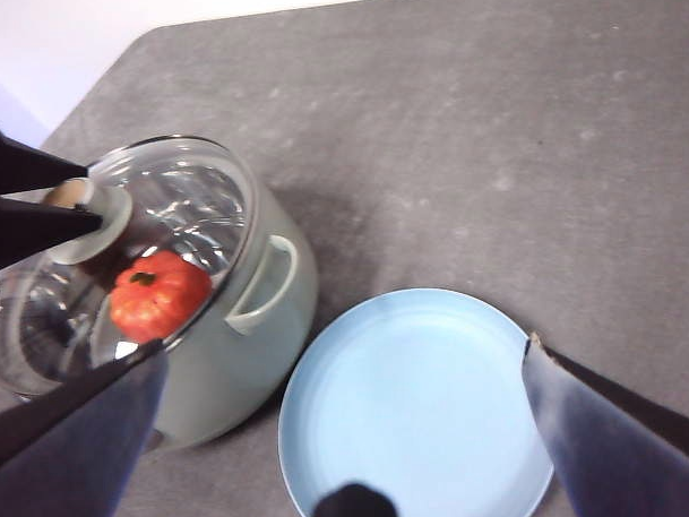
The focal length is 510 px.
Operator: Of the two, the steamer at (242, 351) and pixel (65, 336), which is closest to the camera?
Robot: steamer at (242, 351)
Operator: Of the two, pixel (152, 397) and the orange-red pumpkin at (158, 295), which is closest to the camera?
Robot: pixel (152, 397)
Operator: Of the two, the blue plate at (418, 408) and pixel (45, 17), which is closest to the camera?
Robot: blue plate at (418, 408)
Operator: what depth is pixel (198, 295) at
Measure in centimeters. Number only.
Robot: 41.2
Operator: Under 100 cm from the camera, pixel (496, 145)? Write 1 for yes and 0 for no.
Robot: 1
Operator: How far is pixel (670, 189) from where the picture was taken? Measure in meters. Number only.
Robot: 0.411
